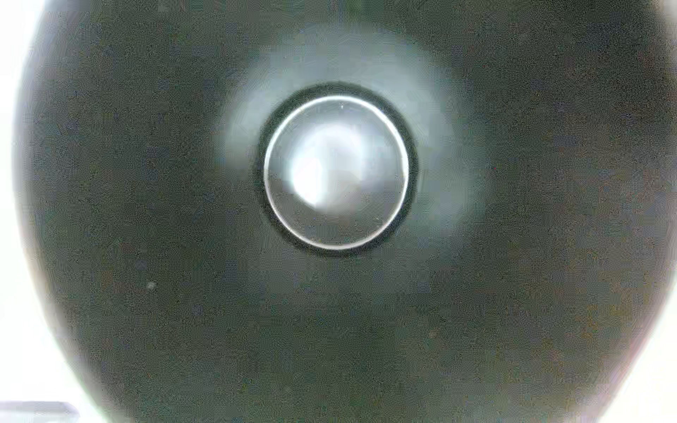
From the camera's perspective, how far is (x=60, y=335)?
4.1 centimetres

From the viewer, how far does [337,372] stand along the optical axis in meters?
0.072

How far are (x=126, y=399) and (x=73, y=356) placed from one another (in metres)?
0.011

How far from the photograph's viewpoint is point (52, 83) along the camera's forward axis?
4.4 cm

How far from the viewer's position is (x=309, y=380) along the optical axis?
0.219 feet

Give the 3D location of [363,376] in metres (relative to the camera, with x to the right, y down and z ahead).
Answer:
(0.009, 0.046, 0.068)

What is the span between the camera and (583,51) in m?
0.055

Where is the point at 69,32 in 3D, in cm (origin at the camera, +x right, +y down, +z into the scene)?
(-4.9, -3.0, 4.4)

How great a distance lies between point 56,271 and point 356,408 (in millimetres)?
69

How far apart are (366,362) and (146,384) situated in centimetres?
5.4

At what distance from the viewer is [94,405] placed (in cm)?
5.5

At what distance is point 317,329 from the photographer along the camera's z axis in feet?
0.293

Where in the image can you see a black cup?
(337,172)

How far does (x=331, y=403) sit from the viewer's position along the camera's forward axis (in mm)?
89

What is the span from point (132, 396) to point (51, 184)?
4.0 centimetres
